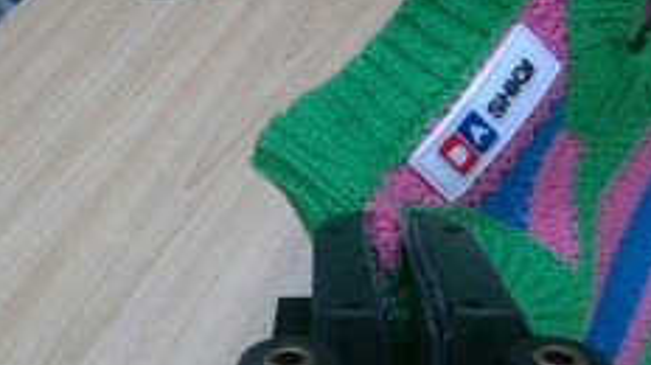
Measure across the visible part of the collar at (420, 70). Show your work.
Actual span: about 2.0 cm
Opposite edges: (381, 31), (450, 101)
Span in the image = sqrt((450 - 381)^2 + (101 - 31)^2) = 98 px
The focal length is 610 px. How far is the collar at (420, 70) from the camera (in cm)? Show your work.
Distance from the camera = focal length * actual span / span in the image = 610 * 2.0 / 98 = 12.4 cm
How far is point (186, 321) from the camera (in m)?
0.212
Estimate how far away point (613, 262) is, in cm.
18.2
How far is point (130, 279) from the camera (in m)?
0.227
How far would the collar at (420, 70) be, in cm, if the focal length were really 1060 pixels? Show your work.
Distance from the camera = focal length * actual span / span in the image = 1060 * 2.0 / 98 = 21.6 cm
